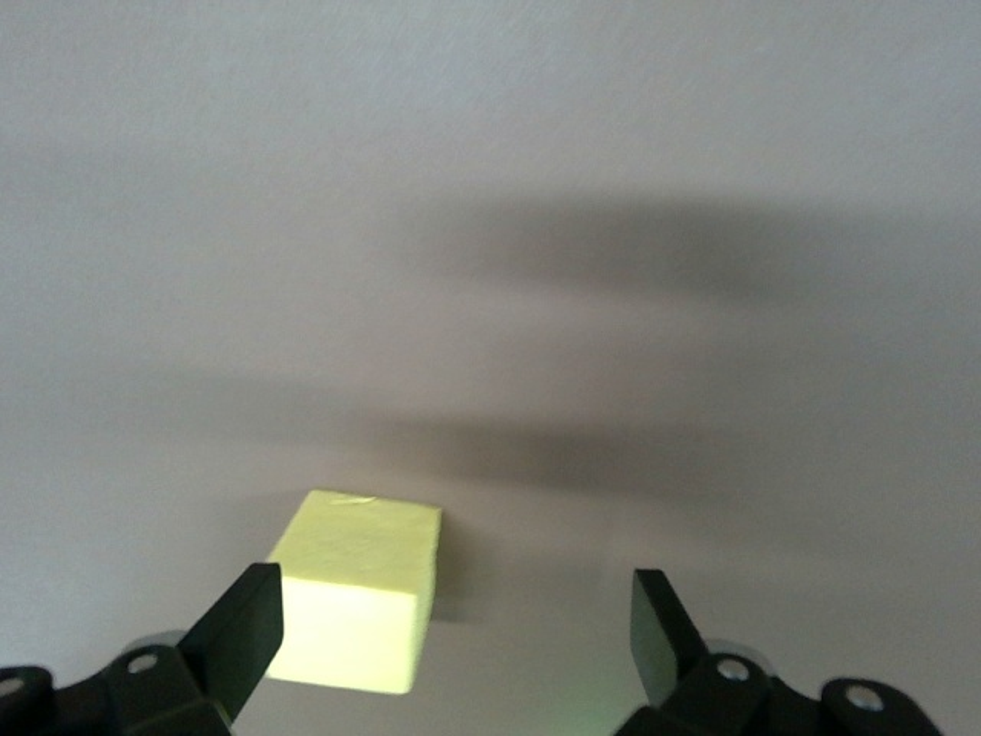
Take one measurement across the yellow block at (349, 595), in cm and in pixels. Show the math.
Real size ≈ 8.0 cm
Endpoints: (337, 688), (362, 498)
Apparent size = √((362 − 337)² + (688 − 498)²) = 192 px
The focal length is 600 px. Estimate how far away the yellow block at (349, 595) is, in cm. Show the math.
Distance = focal length × real size / apparent size = 600 × 8.0 / 192 = 25.0 cm
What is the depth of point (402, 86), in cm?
21.3
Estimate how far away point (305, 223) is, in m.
0.235
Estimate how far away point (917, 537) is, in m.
0.269
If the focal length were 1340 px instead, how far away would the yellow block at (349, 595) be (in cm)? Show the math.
Distance = focal length × real size / apparent size = 1340 × 8.0 / 192 = 55.8 cm
